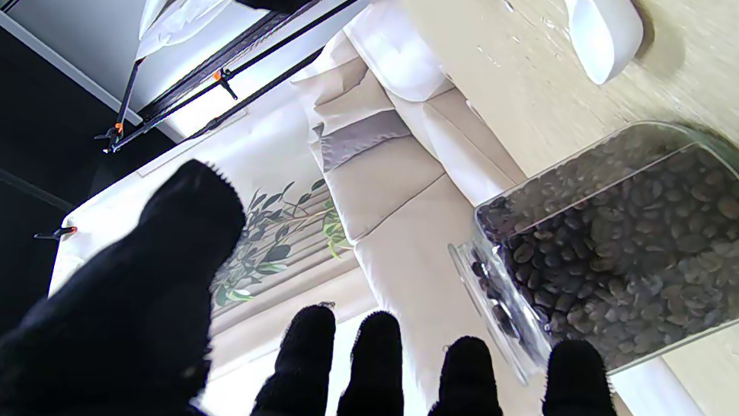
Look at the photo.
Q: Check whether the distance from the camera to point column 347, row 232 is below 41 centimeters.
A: no
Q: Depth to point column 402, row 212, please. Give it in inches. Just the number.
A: 28.5
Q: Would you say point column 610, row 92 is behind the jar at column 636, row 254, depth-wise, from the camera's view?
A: yes
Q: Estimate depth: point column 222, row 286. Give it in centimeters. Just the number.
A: 76.6
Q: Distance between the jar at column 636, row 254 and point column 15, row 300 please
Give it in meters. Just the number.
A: 2.983
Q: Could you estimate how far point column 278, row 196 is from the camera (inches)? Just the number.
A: 34.1
